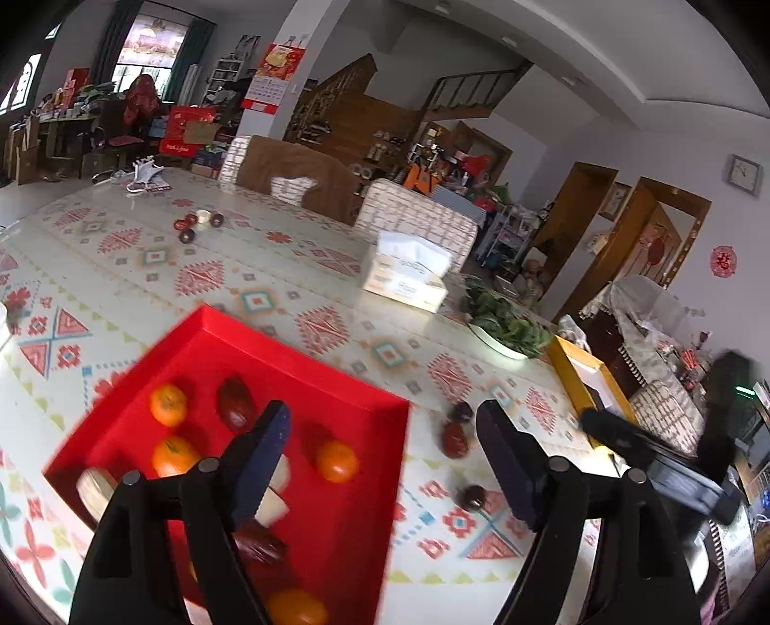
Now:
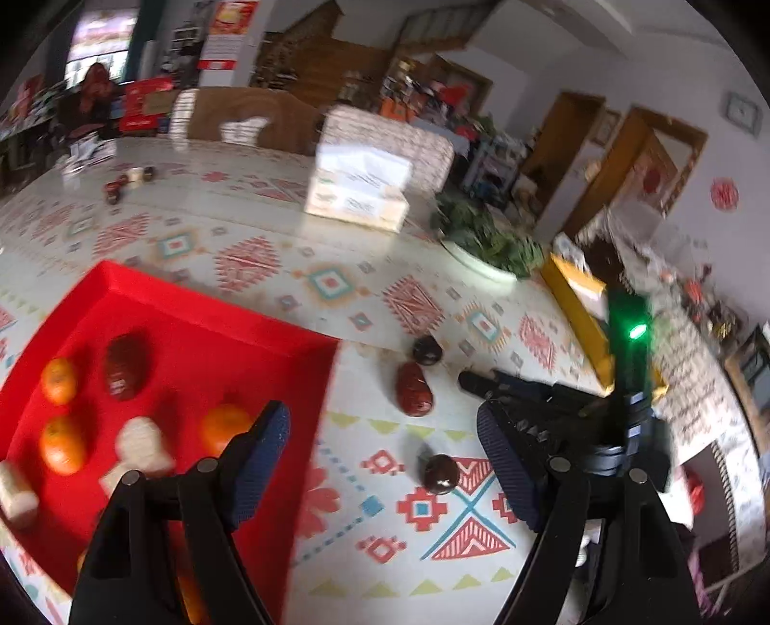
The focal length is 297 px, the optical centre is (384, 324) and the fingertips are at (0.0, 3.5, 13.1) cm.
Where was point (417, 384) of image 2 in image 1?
[457, 436]
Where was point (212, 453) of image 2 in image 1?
[327, 477]
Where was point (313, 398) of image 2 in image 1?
[395, 443]
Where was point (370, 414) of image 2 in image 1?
[424, 455]
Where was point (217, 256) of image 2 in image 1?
[297, 319]
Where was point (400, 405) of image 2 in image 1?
[444, 450]
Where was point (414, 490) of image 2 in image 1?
[454, 509]
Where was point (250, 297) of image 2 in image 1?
[331, 359]
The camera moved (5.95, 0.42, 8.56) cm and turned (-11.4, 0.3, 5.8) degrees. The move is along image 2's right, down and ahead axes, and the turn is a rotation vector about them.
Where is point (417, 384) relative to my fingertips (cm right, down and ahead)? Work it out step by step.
In image 1: (457, 436)
Lens distortion: too large to triangulate
Estimated depth ≈ 21.4 cm
Right of the camera = (x − centre x) × depth / focal length = (417 − 384) × 21.4 / 297 = 2.4 cm
Down from the camera = (y − centre y) × depth / focal length = (384 − 324) × 21.4 / 297 = 4.3 cm
From the fingertips = (right, down, depth) − fingertips = (2.4, 4.3, 21.4) − (0.0, 3.5, 13.1) = (2.4, 0.8, 8.3) cm
Between the fingers? no
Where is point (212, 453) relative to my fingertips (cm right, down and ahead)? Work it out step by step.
In image 1: (327, 477)
Lens distortion: too large to triangulate
Estimated depth ≈ 13.5 cm
Right of the camera ≈ -9.6 cm
Down from the camera ≈ 7.2 cm
From the fingertips = (right, down, depth) − fingertips = (-9.6, 7.2, 13.5) − (0.0, 3.5, 13.1) = (-9.6, 3.7, 0.4) cm
Between the fingers? no
